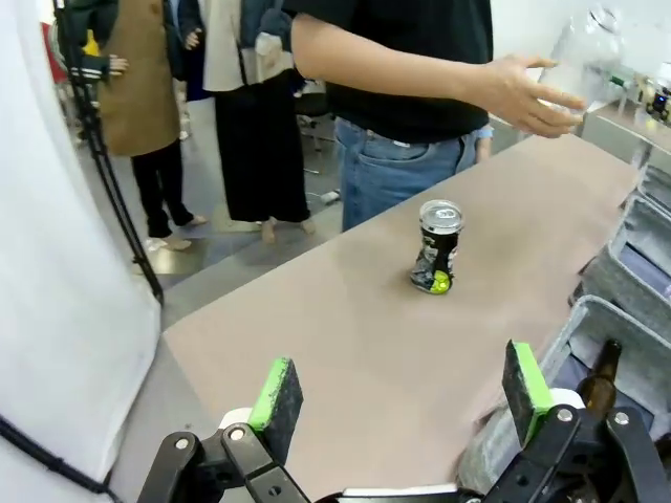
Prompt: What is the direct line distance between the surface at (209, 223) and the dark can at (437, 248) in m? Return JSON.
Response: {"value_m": 1.885}

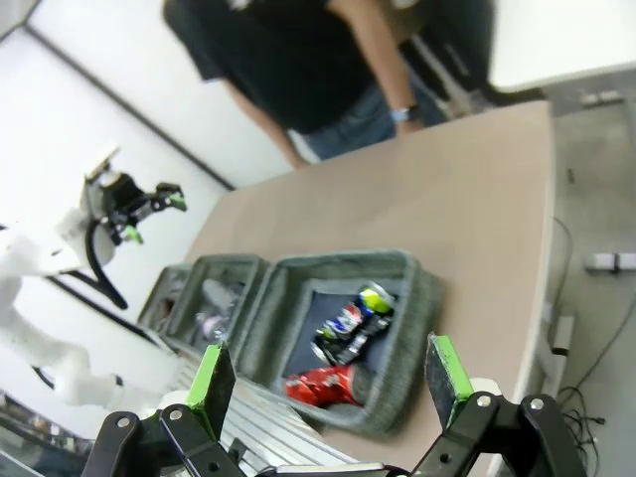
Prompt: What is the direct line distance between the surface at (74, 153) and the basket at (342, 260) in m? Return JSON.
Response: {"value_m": 1.691}

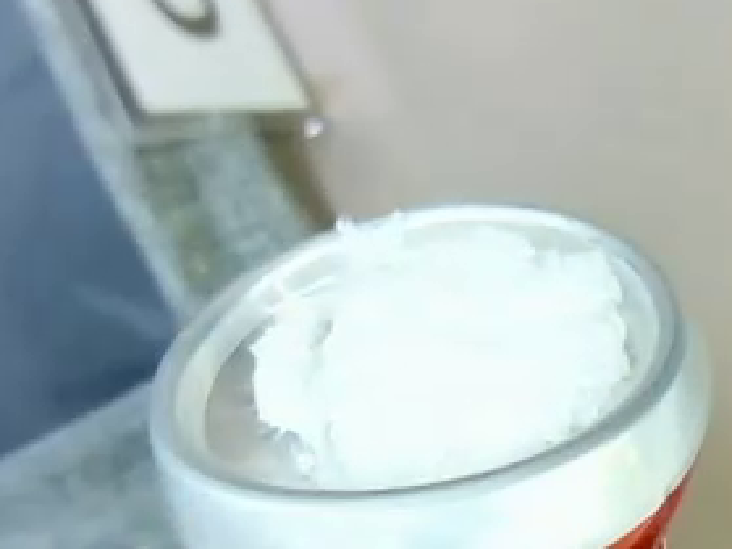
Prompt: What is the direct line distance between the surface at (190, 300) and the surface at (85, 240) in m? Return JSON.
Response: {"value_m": 0.099}

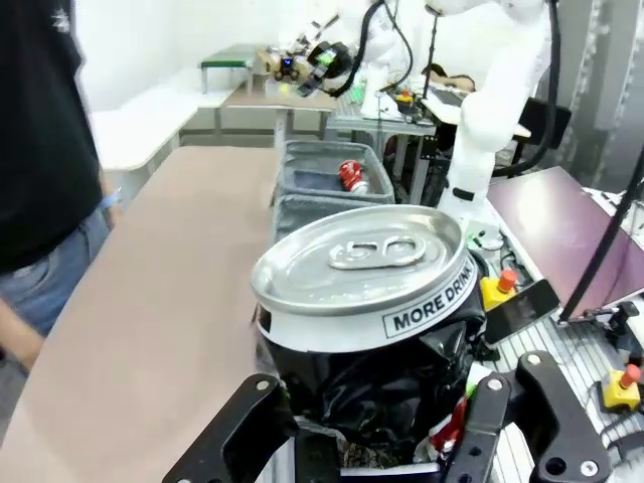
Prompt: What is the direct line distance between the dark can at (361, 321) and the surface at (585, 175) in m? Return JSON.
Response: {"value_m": 3.596}

